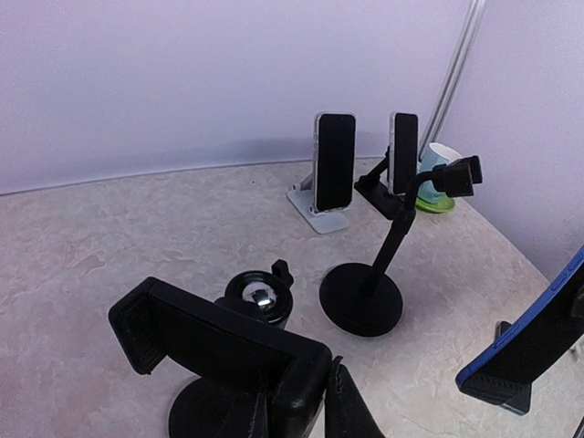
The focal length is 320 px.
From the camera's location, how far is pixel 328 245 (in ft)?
1.579

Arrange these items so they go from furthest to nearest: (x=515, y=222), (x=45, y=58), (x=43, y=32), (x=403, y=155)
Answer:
(x=515, y=222)
(x=403, y=155)
(x=45, y=58)
(x=43, y=32)

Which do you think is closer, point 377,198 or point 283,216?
point 283,216

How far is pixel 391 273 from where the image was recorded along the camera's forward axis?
1.514 feet

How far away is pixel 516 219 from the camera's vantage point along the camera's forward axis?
0.655 m

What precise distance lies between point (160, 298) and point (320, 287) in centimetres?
32.7

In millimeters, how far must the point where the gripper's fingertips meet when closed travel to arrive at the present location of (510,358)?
134

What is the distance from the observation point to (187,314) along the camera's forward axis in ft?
0.307

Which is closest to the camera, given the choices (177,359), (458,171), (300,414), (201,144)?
(300,414)

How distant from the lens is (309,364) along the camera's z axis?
0.079m

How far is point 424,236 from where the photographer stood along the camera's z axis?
55.2cm

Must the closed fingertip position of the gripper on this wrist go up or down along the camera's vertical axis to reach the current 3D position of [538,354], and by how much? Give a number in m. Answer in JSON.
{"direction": "down", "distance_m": 0.029}

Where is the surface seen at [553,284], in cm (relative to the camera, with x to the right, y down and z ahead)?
(13.8, 3.4, 13.0)

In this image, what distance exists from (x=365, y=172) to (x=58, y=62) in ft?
2.083

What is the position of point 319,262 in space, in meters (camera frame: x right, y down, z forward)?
(0.038, 0.060, 0.450)

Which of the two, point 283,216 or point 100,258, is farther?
point 283,216

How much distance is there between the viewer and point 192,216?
471mm

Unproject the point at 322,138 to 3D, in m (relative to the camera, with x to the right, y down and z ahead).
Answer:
(0.042, -0.116, 0.448)

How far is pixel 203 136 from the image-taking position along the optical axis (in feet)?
1.881

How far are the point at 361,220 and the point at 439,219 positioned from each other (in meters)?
0.190

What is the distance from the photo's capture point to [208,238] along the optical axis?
44.1 centimetres

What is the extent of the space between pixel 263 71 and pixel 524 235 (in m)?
0.694

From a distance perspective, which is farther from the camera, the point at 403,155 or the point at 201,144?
the point at 201,144

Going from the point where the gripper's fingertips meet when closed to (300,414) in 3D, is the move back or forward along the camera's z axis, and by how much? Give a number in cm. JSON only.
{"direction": "back", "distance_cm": 2.6}

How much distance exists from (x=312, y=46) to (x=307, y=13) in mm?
66

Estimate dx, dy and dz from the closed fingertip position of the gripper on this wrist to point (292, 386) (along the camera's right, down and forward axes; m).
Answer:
(-0.001, -0.009, -0.021)

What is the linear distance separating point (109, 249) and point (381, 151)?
0.682 meters
